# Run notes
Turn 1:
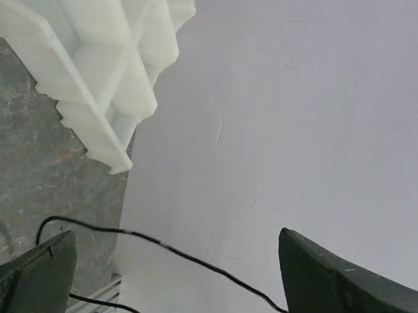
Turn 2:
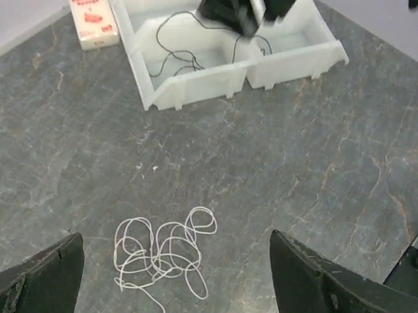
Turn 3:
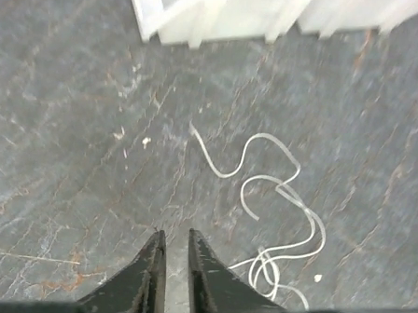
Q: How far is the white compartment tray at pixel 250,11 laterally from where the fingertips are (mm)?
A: It comes to 69mm to the right.
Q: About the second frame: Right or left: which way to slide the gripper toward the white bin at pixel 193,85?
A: Right.
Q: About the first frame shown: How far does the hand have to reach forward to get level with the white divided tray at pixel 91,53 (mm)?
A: 389mm forward.
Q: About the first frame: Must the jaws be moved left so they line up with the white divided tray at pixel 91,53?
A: Yes.
